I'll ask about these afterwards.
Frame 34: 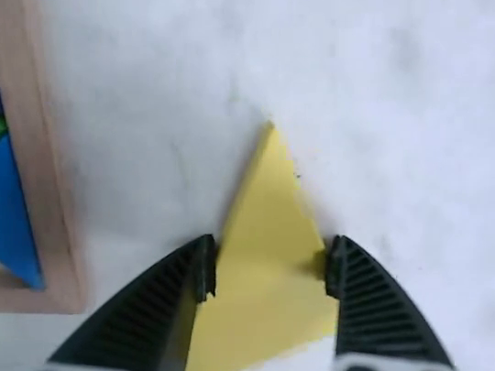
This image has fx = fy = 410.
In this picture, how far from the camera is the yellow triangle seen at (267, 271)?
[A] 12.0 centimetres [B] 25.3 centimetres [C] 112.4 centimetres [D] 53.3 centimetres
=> [A] 12.0 centimetres
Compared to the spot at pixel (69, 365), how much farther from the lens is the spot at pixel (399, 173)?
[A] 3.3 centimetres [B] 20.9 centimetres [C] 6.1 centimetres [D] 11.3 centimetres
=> [A] 3.3 centimetres
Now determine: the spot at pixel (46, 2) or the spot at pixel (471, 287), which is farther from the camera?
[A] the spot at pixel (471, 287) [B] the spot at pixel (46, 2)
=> [A] the spot at pixel (471, 287)
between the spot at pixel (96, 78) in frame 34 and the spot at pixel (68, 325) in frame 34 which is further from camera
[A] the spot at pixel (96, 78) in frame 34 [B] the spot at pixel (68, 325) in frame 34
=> [B] the spot at pixel (68, 325) in frame 34
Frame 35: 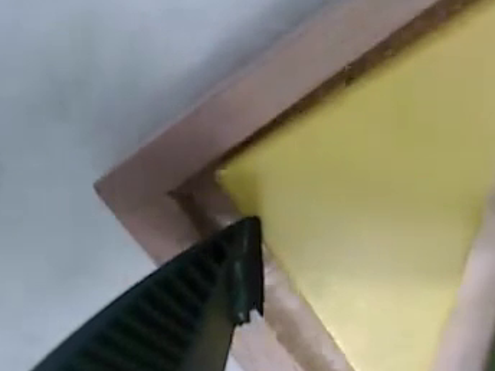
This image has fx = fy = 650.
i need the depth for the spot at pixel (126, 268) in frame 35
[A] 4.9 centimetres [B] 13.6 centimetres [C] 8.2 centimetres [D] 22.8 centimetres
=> [B] 13.6 centimetres
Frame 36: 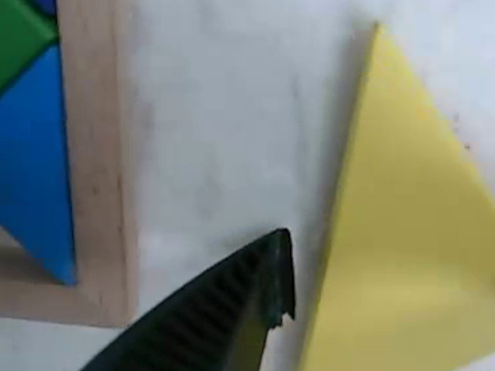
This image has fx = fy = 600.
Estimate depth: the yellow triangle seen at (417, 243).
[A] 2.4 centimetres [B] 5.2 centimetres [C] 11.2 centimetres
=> [C] 11.2 centimetres
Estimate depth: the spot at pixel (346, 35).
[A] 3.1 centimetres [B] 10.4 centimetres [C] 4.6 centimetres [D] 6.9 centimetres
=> [B] 10.4 centimetres
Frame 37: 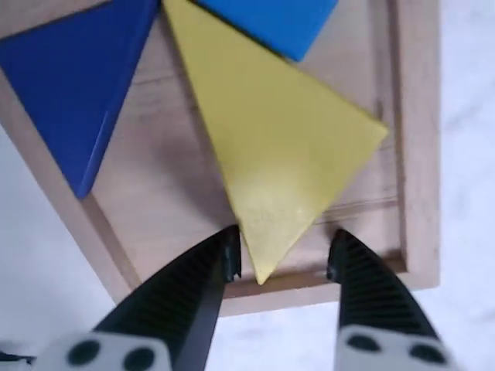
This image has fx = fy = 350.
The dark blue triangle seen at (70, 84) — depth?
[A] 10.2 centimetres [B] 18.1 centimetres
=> [A] 10.2 centimetres
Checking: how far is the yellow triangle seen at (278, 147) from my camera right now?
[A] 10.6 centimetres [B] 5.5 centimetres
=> [A] 10.6 centimetres
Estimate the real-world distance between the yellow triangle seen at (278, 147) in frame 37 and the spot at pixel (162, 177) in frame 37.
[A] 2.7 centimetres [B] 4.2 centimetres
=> [B] 4.2 centimetres
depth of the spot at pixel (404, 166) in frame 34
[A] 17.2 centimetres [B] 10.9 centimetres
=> [B] 10.9 centimetres
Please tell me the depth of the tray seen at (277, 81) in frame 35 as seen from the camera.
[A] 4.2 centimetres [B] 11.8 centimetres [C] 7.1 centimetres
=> [B] 11.8 centimetres
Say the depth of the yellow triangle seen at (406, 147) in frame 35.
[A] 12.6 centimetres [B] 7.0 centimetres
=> [A] 12.6 centimetres
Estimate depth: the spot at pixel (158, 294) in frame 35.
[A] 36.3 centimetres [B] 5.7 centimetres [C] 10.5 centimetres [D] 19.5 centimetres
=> [C] 10.5 centimetres
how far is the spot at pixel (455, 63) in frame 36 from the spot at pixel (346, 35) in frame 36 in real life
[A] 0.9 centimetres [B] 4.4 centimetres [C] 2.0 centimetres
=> [C] 2.0 centimetres
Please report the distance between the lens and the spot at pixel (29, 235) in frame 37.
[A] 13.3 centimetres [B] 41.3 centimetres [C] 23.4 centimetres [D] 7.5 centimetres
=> [A] 13.3 centimetres
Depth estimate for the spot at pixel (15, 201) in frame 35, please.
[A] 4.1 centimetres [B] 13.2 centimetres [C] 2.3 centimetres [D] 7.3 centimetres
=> [B] 13.2 centimetres
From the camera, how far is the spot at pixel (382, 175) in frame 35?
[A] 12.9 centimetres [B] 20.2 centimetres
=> [A] 12.9 centimetres
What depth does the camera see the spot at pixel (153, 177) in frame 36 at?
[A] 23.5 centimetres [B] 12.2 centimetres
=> [B] 12.2 centimetres
